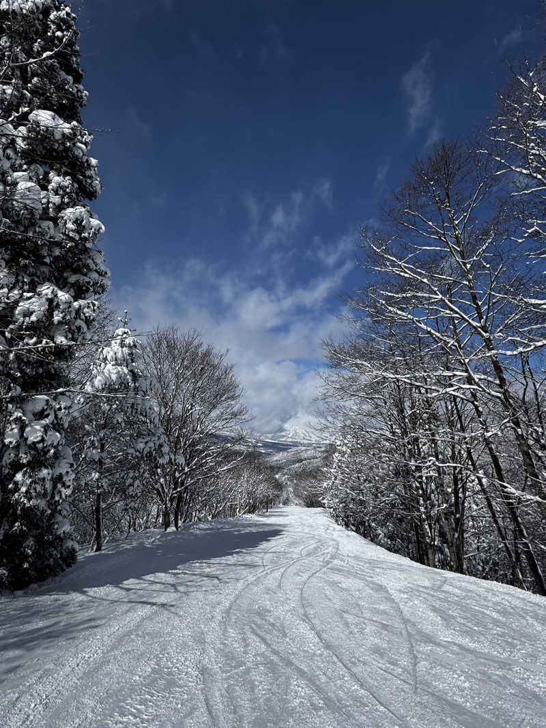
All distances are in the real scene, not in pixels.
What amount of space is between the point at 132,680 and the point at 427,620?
2.94 metres

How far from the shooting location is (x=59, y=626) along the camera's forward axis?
3221 mm

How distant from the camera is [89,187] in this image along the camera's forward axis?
734 centimetres

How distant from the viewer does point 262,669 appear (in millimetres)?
2324

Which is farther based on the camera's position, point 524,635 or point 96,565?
point 96,565

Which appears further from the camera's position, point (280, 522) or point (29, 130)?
point (280, 522)

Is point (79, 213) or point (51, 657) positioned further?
point (79, 213)

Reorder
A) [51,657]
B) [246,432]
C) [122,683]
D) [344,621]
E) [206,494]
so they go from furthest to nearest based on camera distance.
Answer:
[206,494]
[246,432]
[344,621]
[51,657]
[122,683]

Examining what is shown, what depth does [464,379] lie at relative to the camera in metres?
6.29

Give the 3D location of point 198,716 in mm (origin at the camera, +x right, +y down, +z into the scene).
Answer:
(-467, 2203, 1857)

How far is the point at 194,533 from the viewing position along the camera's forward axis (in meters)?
9.68

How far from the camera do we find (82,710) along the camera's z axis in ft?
6.28

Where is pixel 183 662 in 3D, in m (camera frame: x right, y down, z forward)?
(-0.73, 2.45, 2.43)

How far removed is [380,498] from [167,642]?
995 centimetres

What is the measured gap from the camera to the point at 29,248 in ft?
19.9

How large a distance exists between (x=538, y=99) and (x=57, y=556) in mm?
11603

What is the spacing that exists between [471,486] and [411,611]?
7.83 meters

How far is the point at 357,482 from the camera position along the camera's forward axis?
12.7m

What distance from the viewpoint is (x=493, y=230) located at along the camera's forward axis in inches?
229

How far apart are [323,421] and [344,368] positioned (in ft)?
8.16

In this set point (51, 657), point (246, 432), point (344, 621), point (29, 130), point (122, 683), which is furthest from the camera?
point (246, 432)

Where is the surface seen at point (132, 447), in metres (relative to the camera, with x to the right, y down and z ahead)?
(-4.82, 2.89, 10.21)

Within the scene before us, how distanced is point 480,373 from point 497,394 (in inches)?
42.8
